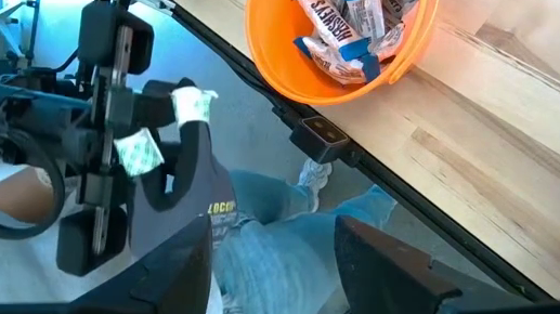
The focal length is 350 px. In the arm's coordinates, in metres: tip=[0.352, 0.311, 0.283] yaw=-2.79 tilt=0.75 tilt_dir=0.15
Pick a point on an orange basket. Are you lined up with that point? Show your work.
Orange basket: pixel (277, 23)
Going straight down, the gripper lands at: (470, 139)
Offset right in the picture ≈ -0.154 m
Offset up in the picture ≈ 0.103 m
Picture right, in the arm's axes = (cos(yaw), sin(yaw)) = (cos(-2.79), sin(-2.79)) = (-0.939, -0.344)
Picture up, in the arm's axes = (-sin(yaw), cos(yaw)) = (0.344, -0.939)
Move = offset right × picture right + offset up × picture up = -0.154 × (-0.939, -0.344) + 0.103 × (0.344, -0.939) = (0.180, -0.044) m
New position = tip + move = (0.352, 0.311) + (0.180, -0.044) = (0.532, 0.267) m
Distance to move = √(0.180² + (-0.044)²) = 0.185 m
Lined up (within 0.02 m)? 0.185 ≥ 0.02, so no
